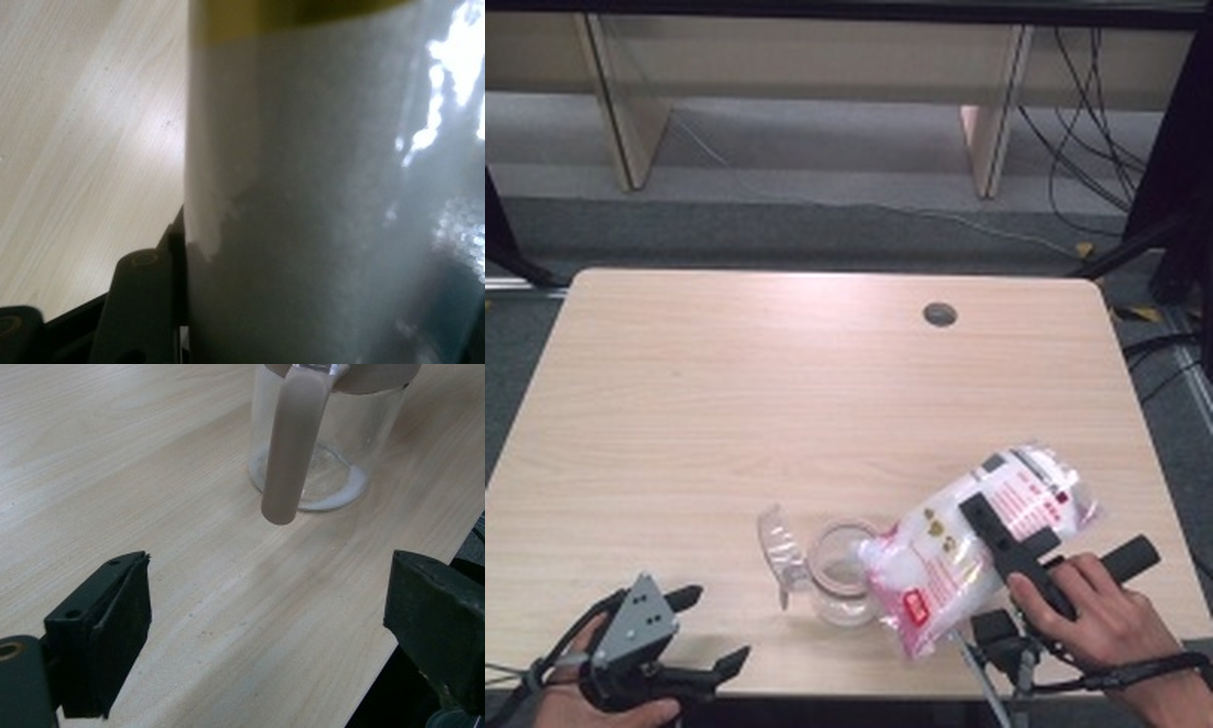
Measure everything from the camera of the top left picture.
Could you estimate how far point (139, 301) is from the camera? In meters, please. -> 0.065
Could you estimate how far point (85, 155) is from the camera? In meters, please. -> 0.257
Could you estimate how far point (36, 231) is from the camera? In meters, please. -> 0.242
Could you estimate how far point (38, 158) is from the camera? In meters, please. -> 0.214
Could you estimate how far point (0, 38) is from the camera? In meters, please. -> 0.161
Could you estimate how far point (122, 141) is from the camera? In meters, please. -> 0.295
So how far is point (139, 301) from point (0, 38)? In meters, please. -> 0.162
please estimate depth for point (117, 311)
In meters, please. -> 0.062
